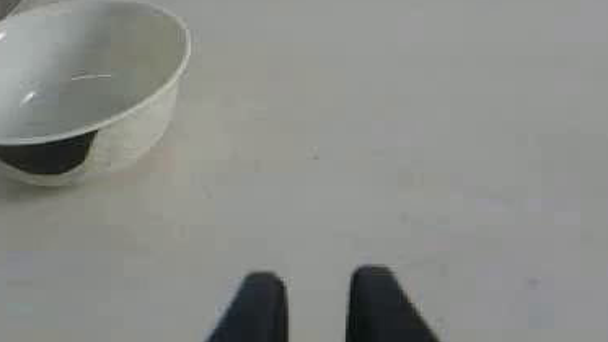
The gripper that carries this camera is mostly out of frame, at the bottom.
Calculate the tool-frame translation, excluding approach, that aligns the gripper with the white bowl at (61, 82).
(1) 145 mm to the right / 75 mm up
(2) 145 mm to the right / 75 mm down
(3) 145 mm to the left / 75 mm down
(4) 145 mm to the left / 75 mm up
3
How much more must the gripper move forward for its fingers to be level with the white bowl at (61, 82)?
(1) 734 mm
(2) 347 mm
2
